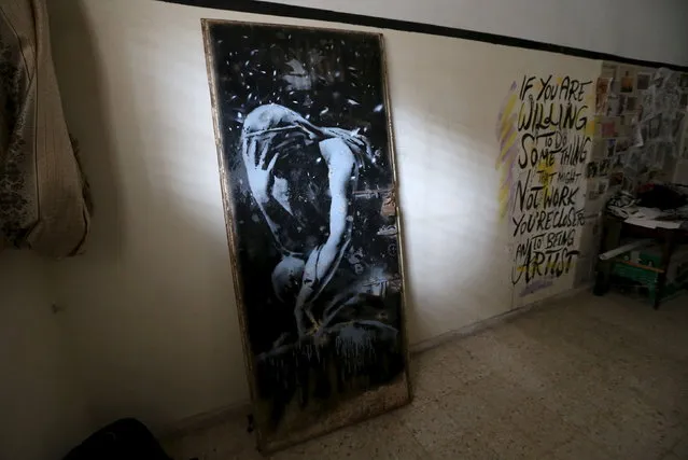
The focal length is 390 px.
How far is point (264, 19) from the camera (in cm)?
161.2
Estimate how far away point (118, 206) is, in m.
1.565
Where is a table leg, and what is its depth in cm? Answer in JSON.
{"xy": [664, 266], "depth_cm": 268.3}
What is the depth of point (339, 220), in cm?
183.4
